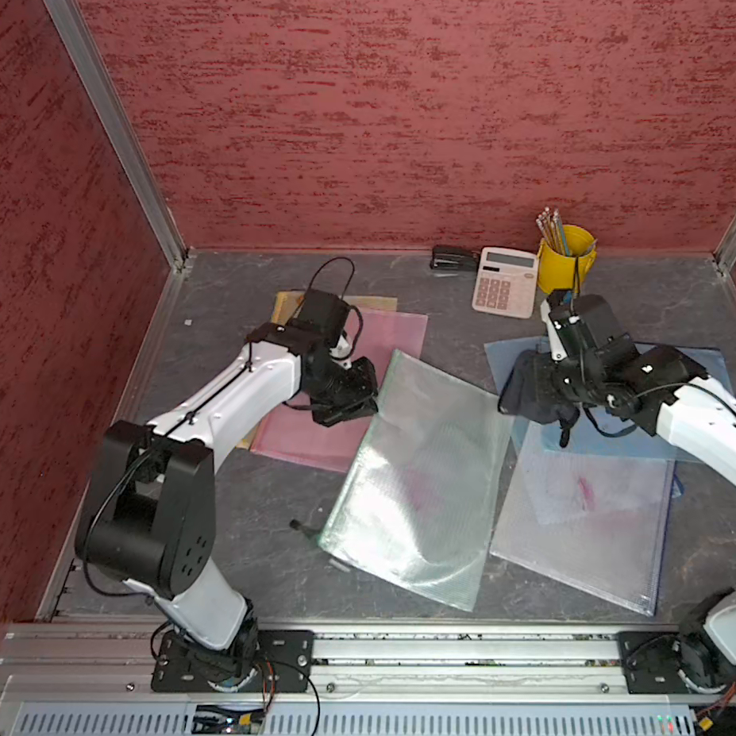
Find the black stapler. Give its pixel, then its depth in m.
(445, 260), 1.204 m
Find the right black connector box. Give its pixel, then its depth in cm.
(725, 733), 72.3 cm
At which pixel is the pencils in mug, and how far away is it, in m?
(550, 224), 1.056 m
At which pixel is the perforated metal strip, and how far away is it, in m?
(129, 724), 0.715 m
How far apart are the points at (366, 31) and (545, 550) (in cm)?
83.1
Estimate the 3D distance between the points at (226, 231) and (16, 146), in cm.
46.7
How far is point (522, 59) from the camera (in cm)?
92.3
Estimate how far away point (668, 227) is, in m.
1.20
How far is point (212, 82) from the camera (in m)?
0.96
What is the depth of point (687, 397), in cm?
53.8
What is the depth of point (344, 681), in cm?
74.4
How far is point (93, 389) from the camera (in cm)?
98.1
